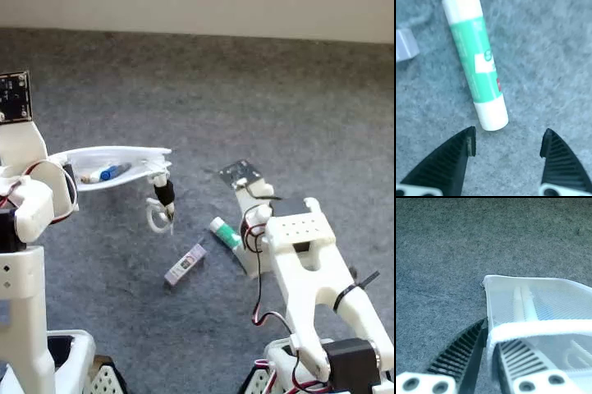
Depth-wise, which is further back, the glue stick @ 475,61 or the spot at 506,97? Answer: spot at 506,97
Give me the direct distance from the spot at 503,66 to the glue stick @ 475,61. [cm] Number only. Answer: 2.4
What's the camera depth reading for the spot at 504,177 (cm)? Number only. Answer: 16.3
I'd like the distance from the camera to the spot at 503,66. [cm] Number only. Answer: 12.3
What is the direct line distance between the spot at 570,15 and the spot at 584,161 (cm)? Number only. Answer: 11.7
